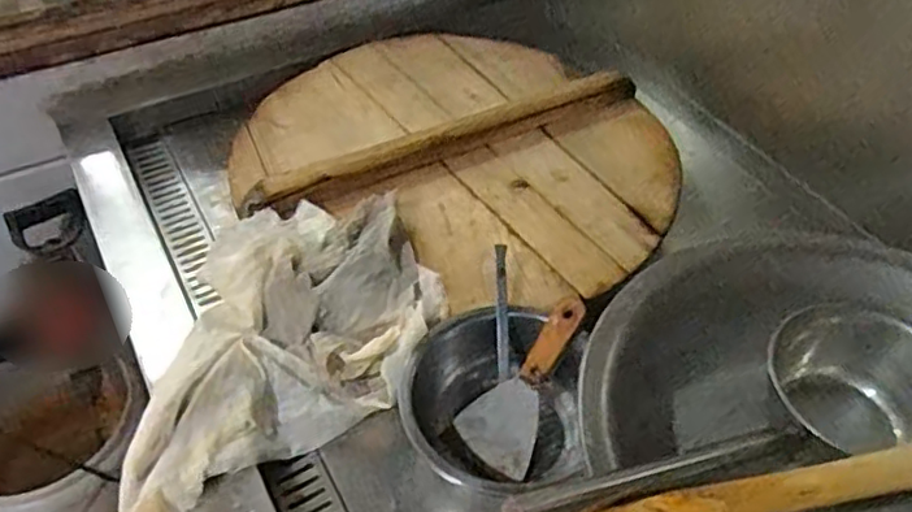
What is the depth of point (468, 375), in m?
0.702
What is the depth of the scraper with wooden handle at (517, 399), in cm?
74.0
